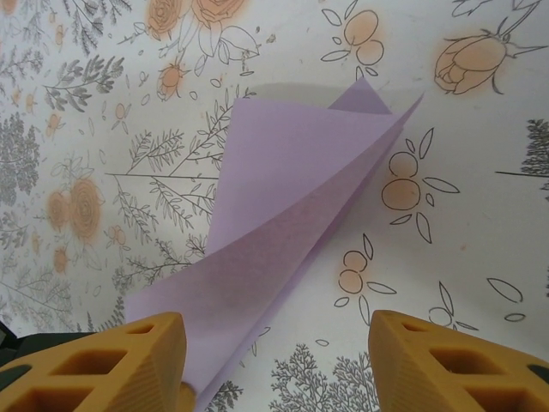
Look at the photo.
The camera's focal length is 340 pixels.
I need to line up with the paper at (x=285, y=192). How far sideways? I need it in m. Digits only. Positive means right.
+0.003

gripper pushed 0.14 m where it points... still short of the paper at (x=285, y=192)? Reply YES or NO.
NO

